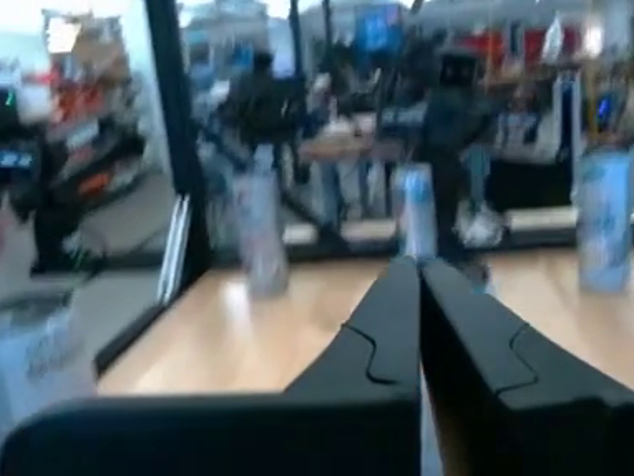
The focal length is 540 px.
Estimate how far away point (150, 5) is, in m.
0.73
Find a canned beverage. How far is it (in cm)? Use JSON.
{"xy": [261, 246], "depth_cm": 67.4}
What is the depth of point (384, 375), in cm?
6.2
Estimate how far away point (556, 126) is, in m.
4.02
